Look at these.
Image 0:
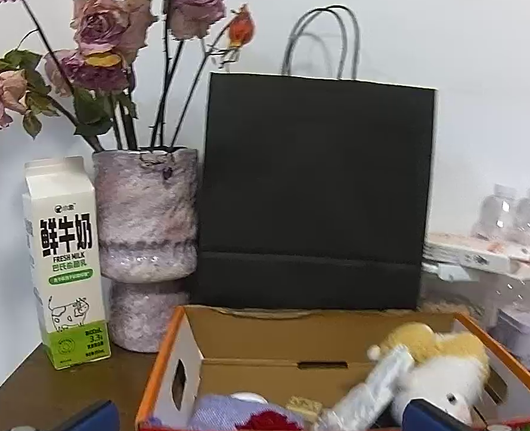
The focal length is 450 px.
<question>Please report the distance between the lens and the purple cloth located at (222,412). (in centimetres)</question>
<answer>35.5</answer>
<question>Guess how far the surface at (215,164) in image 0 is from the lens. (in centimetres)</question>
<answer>48.6</answer>
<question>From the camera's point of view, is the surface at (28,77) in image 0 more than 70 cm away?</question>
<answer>no</answer>
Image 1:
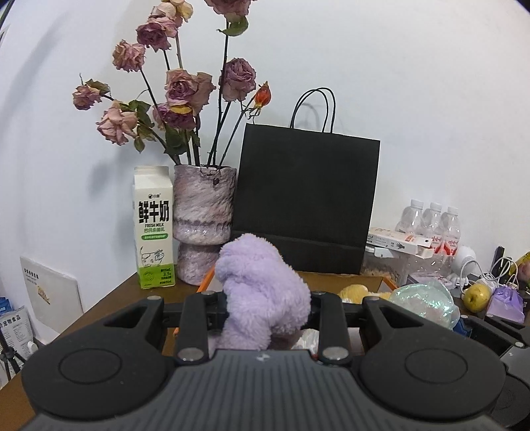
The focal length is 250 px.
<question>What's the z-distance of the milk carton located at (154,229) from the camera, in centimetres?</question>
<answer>42.6</answer>
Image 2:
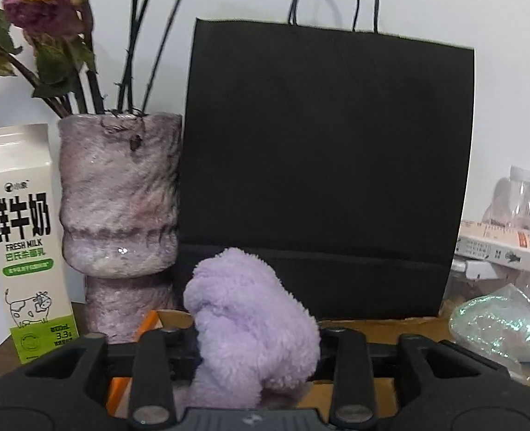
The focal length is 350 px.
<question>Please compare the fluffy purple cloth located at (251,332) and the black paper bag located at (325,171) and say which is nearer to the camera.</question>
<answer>fluffy purple cloth</answer>
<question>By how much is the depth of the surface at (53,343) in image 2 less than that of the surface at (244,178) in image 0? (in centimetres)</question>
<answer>20.1</answer>
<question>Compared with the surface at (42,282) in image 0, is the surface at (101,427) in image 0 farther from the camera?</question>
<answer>no</answer>
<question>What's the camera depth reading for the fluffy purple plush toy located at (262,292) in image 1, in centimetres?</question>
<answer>9.8</answer>
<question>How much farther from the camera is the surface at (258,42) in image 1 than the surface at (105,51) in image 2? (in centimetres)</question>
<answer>12.1</answer>
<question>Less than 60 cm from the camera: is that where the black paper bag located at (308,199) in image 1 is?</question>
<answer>yes</answer>
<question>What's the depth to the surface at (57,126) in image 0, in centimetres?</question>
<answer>58.4</answer>
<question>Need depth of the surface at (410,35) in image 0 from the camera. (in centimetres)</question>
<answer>56.6</answer>
